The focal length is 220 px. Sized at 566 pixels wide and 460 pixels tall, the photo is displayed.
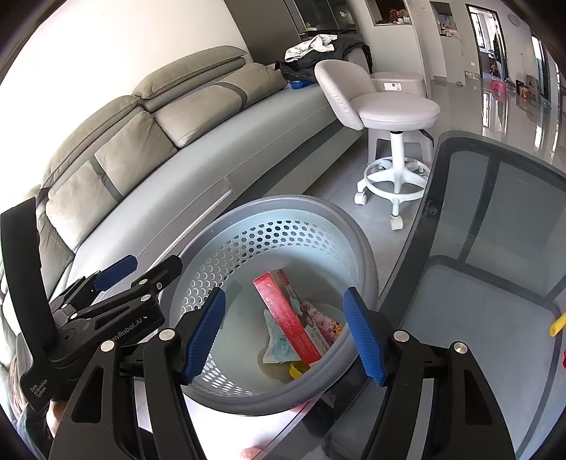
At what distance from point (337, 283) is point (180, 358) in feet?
1.00

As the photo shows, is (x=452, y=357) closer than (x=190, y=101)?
Yes

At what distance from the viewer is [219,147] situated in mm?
540

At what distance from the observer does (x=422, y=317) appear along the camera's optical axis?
15.6 cm

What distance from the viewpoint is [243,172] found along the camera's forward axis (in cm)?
55.3

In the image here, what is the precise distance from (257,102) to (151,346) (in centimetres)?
122.1

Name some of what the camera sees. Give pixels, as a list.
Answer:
- dark-edged glass table (495, 248)
- pink printed packet (322, 327)

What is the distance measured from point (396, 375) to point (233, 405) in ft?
0.45

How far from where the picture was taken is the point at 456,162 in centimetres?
25.9

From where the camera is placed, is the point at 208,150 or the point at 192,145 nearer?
the point at 208,150

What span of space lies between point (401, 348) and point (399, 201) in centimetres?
73.3

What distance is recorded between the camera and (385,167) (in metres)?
0.82

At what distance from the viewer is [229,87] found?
0.89 m

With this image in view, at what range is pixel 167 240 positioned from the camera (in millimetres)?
457

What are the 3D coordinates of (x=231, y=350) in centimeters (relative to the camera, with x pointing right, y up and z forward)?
(-8.8, -18.4, 32.9)

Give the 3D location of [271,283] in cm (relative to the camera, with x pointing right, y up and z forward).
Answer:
(-2.0, -6.4, 33.0)

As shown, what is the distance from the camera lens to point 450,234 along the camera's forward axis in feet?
0.64

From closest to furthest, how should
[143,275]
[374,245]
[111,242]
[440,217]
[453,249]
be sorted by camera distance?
[143,275], [453,249], [440,217], [111,242], [374,245]
